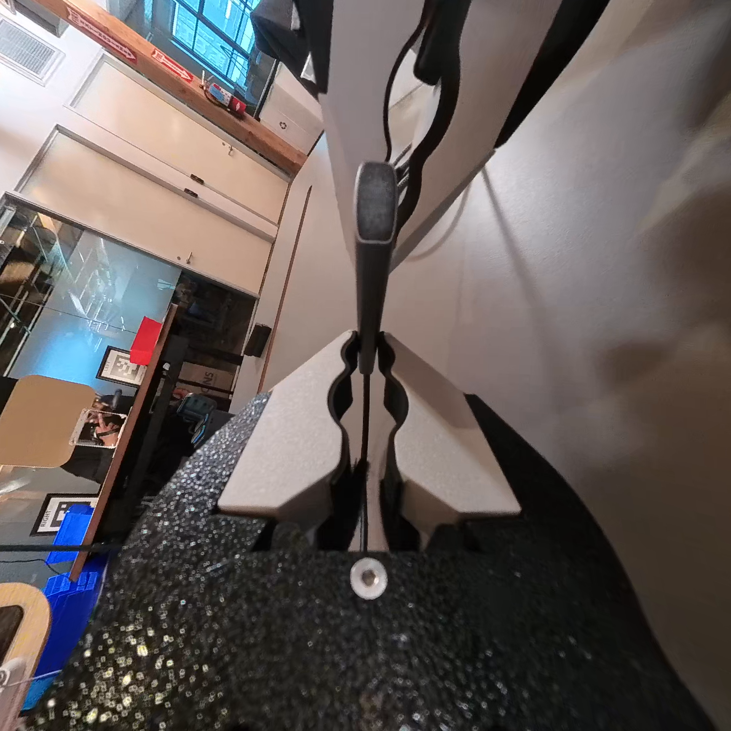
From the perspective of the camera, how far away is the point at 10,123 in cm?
297.9

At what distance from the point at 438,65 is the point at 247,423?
138 mm

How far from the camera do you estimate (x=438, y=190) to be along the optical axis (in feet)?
0.406

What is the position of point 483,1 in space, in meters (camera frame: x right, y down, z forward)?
(0.035, -0.109, 0.092)

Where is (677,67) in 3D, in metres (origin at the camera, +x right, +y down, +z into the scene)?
(0.140, -0.133, 0.137)

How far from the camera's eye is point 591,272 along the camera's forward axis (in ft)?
0.463

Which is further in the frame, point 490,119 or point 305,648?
point 490,119

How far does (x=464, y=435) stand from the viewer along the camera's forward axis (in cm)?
8.1

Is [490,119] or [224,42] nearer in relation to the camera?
[490,119]

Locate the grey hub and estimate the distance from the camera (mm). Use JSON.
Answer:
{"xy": [374, 237], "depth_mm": 73}

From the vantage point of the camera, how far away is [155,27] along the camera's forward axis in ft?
13.134

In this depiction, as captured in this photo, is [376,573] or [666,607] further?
[666,607]

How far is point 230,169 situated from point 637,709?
546.1 cm

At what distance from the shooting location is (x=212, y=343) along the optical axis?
3.897 meters

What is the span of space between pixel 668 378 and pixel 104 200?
4775mm

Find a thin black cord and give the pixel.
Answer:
(366,419)

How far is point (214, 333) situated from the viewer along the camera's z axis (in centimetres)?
389.1

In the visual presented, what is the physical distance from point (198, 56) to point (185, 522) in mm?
6370

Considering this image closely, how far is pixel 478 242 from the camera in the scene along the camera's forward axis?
204 mm
